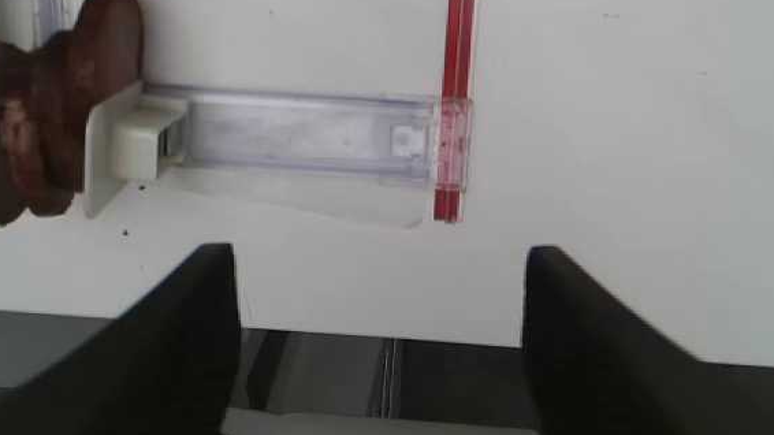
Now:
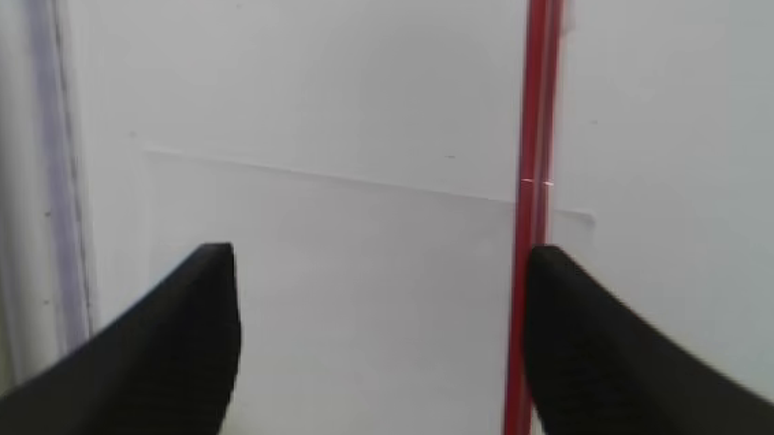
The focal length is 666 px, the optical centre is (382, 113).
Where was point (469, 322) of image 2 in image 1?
out of view
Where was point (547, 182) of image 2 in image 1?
out of view
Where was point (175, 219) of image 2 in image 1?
out of view
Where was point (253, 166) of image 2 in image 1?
out of view
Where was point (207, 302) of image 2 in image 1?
on the gripper
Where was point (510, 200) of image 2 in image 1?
out of view
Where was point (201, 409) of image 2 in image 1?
on the gripper
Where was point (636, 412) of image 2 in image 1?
on the gripper
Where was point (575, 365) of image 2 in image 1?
on the gripper
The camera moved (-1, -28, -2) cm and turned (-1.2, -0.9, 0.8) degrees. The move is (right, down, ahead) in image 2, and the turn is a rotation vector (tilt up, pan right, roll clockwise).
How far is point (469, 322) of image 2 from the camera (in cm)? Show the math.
In image 1: out of view, so can't triangulate
Depth by eye ≈ 24.1 cm
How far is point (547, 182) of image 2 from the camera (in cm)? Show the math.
In image 1: out of view, so can't triangulate
Depth by eye ≈ 22.7 cm
